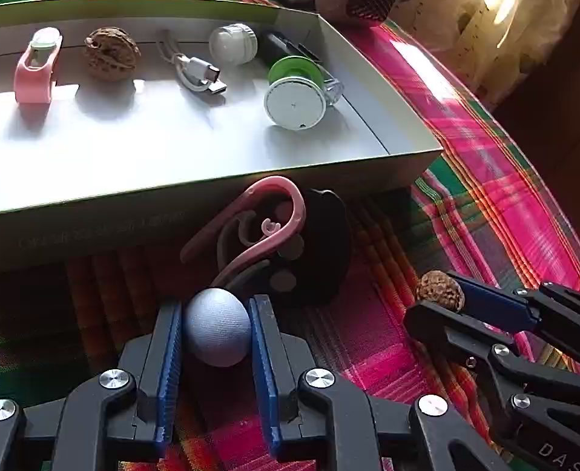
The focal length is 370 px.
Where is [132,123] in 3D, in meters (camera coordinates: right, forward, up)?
(-0.075, 0.164, 0.055)

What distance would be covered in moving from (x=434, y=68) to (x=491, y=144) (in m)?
0.14

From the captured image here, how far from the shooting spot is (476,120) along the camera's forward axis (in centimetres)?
38.3

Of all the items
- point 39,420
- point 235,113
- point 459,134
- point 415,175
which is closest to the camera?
point 39,420

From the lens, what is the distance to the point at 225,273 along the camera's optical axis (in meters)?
0.12

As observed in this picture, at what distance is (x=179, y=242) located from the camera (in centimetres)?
14.2

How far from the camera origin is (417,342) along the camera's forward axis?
0.17m

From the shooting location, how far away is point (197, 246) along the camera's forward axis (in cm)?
13.2

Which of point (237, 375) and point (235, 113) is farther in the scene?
point (235, 113)

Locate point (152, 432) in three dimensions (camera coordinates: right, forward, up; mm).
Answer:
(-27, 66, -42)

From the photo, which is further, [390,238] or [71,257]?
[390,238]

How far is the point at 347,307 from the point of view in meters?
0.16

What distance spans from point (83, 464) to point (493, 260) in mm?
261

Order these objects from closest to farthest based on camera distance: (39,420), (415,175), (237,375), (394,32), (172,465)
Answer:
(39,420)
(172,465)
(237,375)
(415,175)
(394,32)

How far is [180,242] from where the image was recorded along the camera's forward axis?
0.14 m

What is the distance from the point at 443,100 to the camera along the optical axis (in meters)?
0.36

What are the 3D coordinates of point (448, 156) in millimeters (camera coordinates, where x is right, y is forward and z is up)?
(135, 288, 62)

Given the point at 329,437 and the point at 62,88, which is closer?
the point at 329,437

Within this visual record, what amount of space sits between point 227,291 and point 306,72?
0.15m

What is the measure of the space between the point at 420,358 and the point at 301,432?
0.11 metres

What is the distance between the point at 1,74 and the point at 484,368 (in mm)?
271

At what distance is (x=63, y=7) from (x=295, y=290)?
0.19 metres

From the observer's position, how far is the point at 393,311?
0.17 meters
